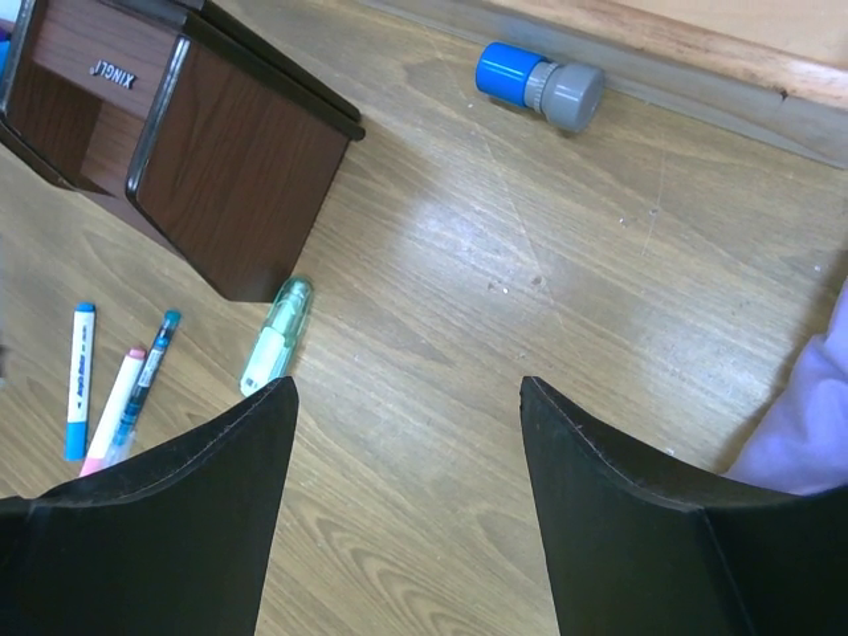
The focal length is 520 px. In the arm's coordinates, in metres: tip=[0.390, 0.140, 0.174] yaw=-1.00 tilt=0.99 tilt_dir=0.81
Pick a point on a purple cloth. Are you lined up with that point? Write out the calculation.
Purple cloth: pixel (796, 451)
Going straight down, the gripper lands at: (510, 374)
Error right in the picture ≈ 0.131 m
Error up in the picture ≈ -0.033 m
Picture right, in the arm's axes = (cos(yaw), sin(yaw)) = (cos(-1.00), sin(-1.00)) = (0.540, -0.841)
Picture up, in the arm's axes = (-sin(yaw), cos(yaw)) = (0.841, 0.540)
Move = error right × picture right + error up × picture up = 0.131 × (0.540, -0.841) + (-0.033) × (0.841, 0.540) = (0.043, -0.128) m
Goal = tip + move = (0.390, 0.140) + (0.043, -0.128) = (0.433, 0.012) m
Distance to move = √(0.043² + (-0.128)²) = 0.135 m
Lined up (within 0.02 m)? 0.135 ≥ 0.02, so no
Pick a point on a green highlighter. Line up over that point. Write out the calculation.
Green highlighter: pixel (269, 361)
Going straight down, the gripper lands at: (510, 374)
Error right in the picture ≈ -0.155 m
Error up in the picture ≈ 0.009 m
Picture right, in the arm's axes = (cos(yaw), sin(yaw)) = (cos(-1.00), sin(-1.00)) = (0.540, -0.841)
Picture up, in the arm's axes = (-sin(yaw), cos(yaw)) = (0.841, 0.540)
Move = error right × picture right + error up × picture up = -0.155 × (0.540, -0.841) + 0.009 × (0.841, 0.540) = (-0.076, 0.135) m
Goal = tip + move = (0.390, 0.140) + (-0.076, 0.135) = (0.314, 0.275) m
Distance to move = √((-0.076)² + 0.135²) = 0.155 m
Lined up already (within 0.02 m)? 0.155 ≥ 0.02, so no
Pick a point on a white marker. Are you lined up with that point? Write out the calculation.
White marker: pixel (84, 317)
Going straight down, the gripper lands at: (510, 374)
Error right in the picture ≈ -0.334 m
Error up in the picture ≈ 0.044 m
Picture right, in the arm's axes = (cos(yaw), sin(yaw)) = (cos(-1.00), sin(-1.00)) = (0.540, -0.841)
Picture up, in the arm's axes = (-sin(yaw), cos(yaw)) = (0.841, 0.540)
Move = error right × picture right + error up × picture up = -0.334 × (0.540, -0.841) + 0.044 × (0.841, 0.540) = (-0.143, 0.305) m
Goal = tip + move = (0.390, 0.140) + (-0.143, 0.305) = (0.247, 0.445) m
Distance to move = √((-0.143)² + 0.305²) = 0.337 m
Lined up (within 0.02 m)? 0.337 ≥ 0.02, so no
